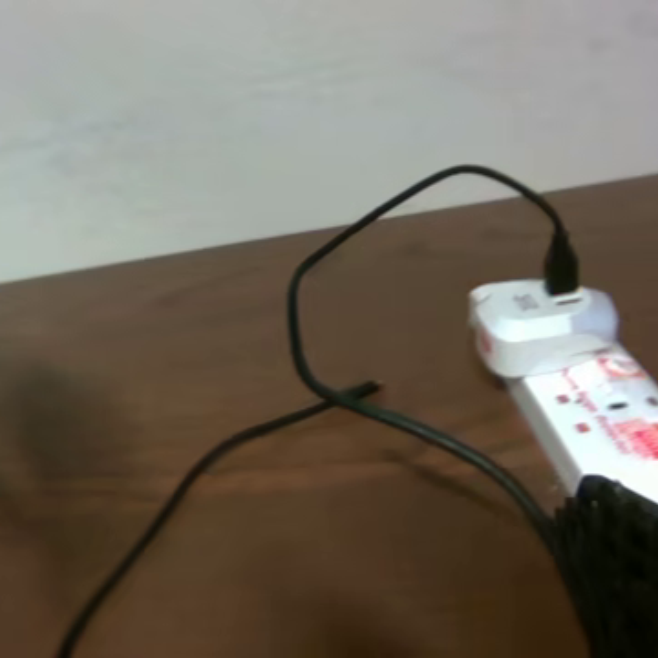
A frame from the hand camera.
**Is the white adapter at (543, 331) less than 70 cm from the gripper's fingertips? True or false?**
True

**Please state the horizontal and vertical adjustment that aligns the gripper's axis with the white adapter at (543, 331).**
Right: 15.0 cm, then down: 6.1 cm

